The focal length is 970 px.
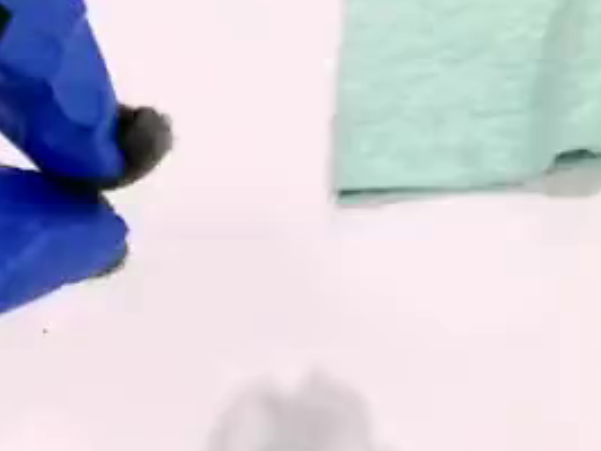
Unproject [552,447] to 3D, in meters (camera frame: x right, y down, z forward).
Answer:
(0.042, 0.042, 0.171)

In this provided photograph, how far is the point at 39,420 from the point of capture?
0.230 meters

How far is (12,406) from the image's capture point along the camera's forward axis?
23.6 cm

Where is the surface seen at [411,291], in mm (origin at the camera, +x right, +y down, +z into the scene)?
(21, 14, 191)

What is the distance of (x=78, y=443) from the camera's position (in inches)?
8.72

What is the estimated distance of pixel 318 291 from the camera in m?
0.202

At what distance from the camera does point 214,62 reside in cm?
23.1

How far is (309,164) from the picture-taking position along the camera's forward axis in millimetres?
212

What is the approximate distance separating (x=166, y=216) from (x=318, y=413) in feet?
0.211

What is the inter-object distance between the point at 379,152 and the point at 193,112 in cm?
5.1

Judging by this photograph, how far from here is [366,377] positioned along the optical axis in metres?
0.191

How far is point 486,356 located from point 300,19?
0.095 m

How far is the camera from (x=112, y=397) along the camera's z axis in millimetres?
220

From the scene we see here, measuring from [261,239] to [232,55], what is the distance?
0.166ft

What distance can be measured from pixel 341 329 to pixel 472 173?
4.2cm

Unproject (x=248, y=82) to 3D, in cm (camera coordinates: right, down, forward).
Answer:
(-1.2, -3.6, 22.5)

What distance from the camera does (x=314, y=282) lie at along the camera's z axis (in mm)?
202
